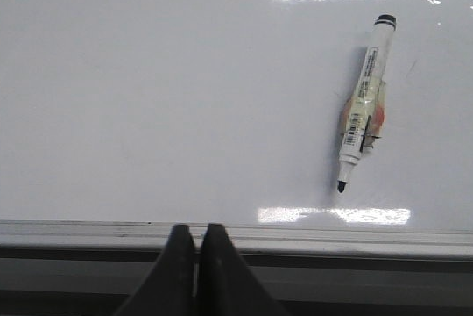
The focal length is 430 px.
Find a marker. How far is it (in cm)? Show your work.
Position in the image: (363, 112)
Endpoints: (357, 164), (375, 20)
Span in pixels = sqrt((375 - 357)**2 + (164 - 20)**2) = 145 px
Actual span ~ 11.0 cm
Depth = focal length * actual span / span in pixels = 430 * 11.0 / 145 = 32.6 cm
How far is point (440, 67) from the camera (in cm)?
34.0
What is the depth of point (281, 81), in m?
0.343
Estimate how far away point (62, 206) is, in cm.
32.7
